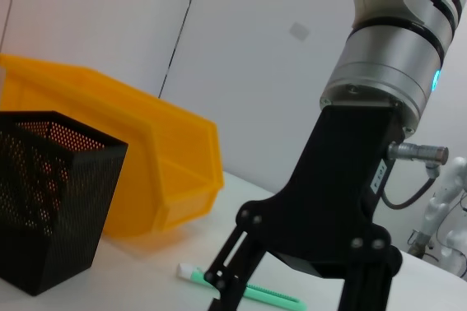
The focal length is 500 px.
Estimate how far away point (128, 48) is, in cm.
75.4
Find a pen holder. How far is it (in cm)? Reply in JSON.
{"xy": [49, 169], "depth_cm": 32.1}
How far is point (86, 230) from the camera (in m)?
0.371
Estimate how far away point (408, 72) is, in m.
0.265
